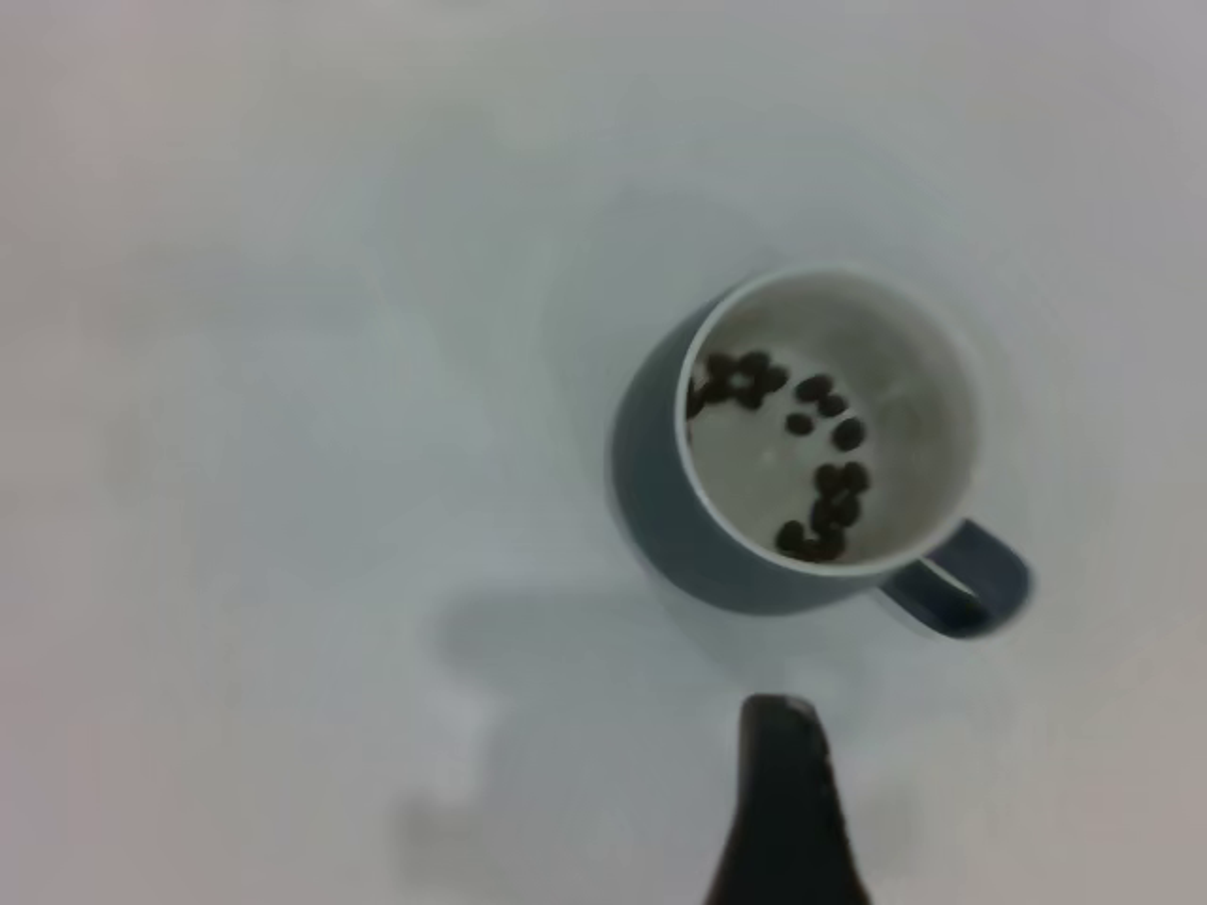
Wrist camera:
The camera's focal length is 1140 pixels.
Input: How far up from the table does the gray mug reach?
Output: 8.7 centimeters
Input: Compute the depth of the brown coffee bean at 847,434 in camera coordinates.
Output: 33.0 centimeters
